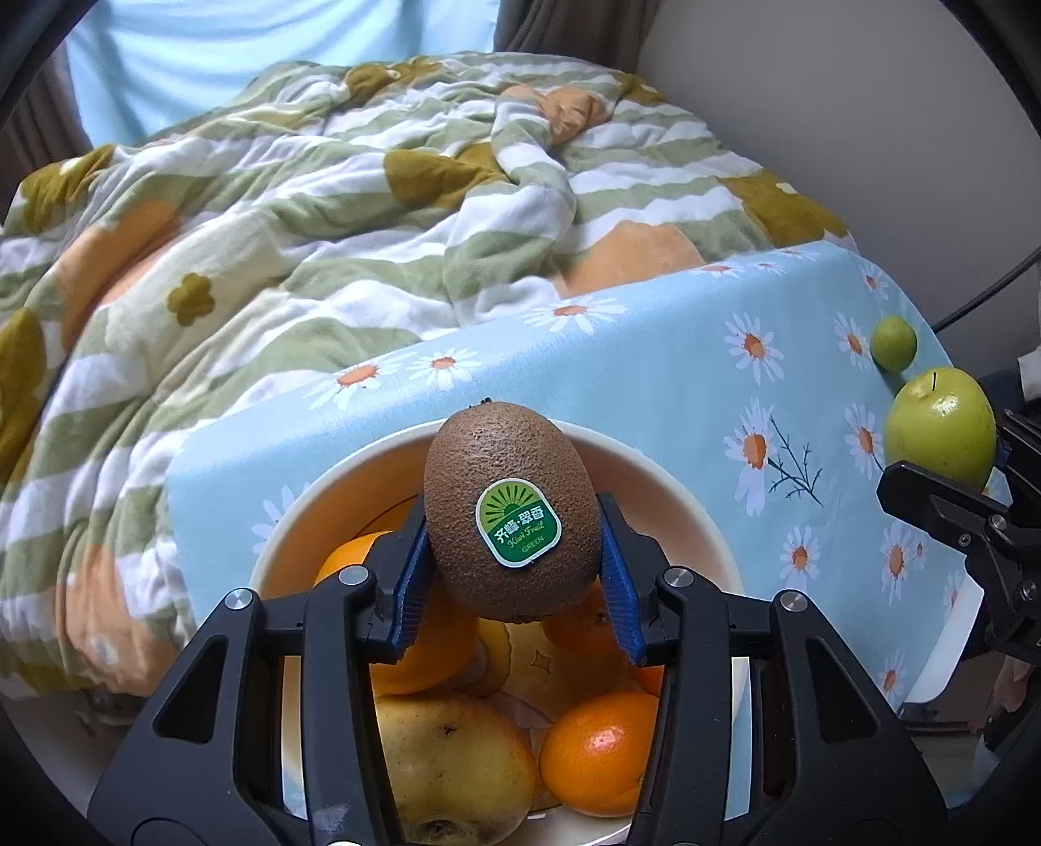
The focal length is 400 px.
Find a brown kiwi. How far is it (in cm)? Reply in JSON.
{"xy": [511, 508], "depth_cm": 9.1}
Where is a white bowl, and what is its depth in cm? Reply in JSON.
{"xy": [672, 487], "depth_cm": 14.9}
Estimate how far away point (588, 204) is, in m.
0.550
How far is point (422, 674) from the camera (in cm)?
10.1
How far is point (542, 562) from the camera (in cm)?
8.8
